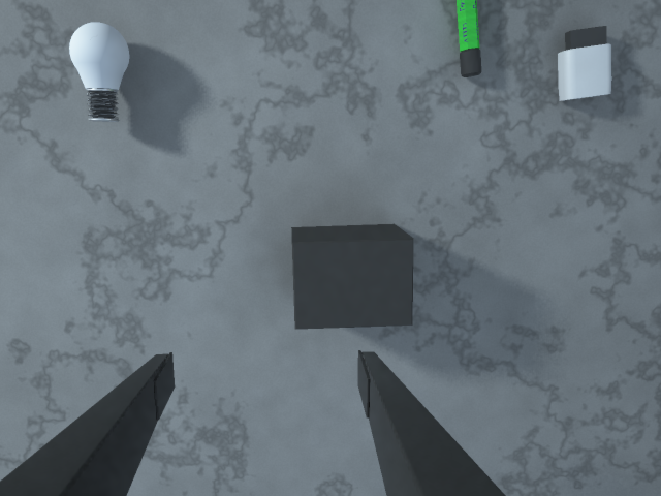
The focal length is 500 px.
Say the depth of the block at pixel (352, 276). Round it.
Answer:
22 cm
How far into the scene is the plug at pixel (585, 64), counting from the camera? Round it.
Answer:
24 cm
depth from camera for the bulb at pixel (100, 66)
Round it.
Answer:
21 cm
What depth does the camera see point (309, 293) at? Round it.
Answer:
22 cm
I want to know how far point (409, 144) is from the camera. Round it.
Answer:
25 cm
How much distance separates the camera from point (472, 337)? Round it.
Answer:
27 cm
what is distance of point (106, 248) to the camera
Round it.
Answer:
25 cm
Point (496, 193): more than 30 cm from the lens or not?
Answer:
no
